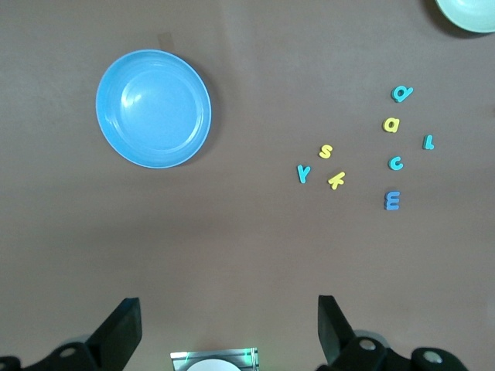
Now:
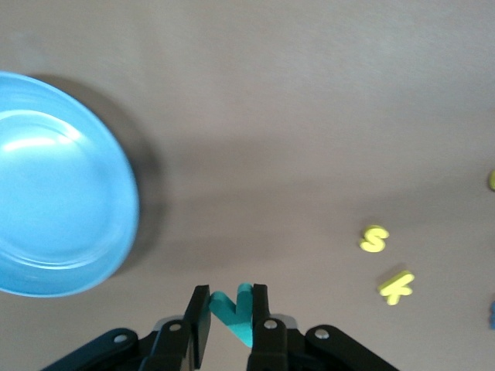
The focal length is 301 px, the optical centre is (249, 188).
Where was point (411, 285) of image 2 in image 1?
[344, 179]
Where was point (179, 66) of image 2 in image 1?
[238, 55]
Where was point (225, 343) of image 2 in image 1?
[243, 209]
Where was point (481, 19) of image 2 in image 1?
[376, 48]
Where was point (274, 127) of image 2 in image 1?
[281, 89]
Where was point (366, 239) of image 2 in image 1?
[321, 151]
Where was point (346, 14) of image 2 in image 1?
[317, 39]
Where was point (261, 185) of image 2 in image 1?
[271, 118]
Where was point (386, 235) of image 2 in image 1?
[331, 149]
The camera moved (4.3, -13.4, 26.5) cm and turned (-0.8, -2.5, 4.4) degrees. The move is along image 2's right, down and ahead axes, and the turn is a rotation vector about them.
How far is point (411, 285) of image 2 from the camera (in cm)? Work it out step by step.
Same point in image 1: (344, 179)
Lens distortion: small
With the camera's turn undone = (344, 179) rotated by (0.8, 2.5, -4.4) degrees = (358, 167)
Parallax in y = 167 - 285 = -118 px
Pixels from centre = 167 - 188 = -21 px
Depth = (focal length * move down - pixels from centre * move ahead) / parallax = (301 * (-13.4) - (-21) * 26.5) / (-118) = (-4033.4 - (-556.5)) / (-118) = -3476.9 / (-118) = 29.5 cm
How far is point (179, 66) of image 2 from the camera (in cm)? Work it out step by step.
Same point in image 1: (238, 55)
Lens distortion: small
With the camera's turn undone = (238, 55) rotated by (0.8, 2.5, -4.4) degrees = (241, 51)
Parallax in x = 241 - 179 = 62 px
Pixels from centre = 241 - 249 = -8 px
Depth = (focal length * move right - pixels from centre * move ahead) / parallax = (301 * 4.3 - (-8) * 26.5) / 62 = (1294.3 - (-212)) / 62 = 1506.3 / 62 = 24.3 cm
